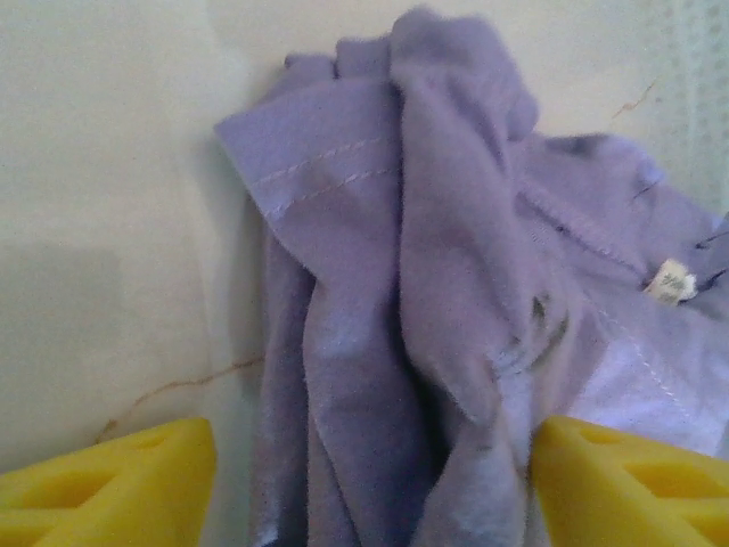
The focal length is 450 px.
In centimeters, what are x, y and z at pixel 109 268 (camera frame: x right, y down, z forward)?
(-5.1, -0.1, 8.9)

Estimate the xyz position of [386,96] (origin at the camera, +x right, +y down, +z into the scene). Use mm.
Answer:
(5, -42, 106)

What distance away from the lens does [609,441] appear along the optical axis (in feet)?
0.254

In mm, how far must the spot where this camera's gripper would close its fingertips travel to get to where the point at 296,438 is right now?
18

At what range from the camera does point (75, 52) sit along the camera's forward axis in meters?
0.087

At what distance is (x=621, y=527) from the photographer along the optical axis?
0.205 feet

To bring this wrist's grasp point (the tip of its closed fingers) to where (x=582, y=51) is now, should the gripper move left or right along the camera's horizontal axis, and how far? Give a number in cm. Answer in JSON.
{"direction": "right", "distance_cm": 9.7}

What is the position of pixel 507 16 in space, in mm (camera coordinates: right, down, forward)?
(54, -98, 170)

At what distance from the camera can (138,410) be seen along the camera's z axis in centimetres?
9.1

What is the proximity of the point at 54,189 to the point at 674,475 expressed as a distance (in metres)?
0.119

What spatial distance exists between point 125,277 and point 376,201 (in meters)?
0.055

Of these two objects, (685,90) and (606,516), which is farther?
(685,90)

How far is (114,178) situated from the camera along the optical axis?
0.295 ft

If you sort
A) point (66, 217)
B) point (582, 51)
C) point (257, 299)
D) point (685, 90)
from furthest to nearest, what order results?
1. point (685, 90)
2. point (582, 51)
3. point (257, 299)
4. point (66, 217)

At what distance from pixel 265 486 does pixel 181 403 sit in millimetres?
26

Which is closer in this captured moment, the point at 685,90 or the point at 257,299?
the point at 257,299

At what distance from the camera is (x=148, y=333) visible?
0.304 feet

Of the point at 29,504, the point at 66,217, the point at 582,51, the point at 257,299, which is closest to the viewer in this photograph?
the point at 29,504

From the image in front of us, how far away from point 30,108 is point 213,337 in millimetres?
56

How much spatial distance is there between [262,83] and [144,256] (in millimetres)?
51

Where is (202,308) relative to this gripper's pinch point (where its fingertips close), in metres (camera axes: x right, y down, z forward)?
(-0.038, -0.027, 0.006)

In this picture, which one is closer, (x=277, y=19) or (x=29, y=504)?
(x=29, y=504)

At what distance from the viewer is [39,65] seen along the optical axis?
8.3 cm

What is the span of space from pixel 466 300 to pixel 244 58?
7.8 centimetres

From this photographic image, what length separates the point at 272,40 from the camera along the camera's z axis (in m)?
0.112

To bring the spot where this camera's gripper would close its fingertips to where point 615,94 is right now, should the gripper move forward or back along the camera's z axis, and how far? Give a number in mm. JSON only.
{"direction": "forward", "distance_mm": 125}

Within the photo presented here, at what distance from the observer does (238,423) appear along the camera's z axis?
0.102m
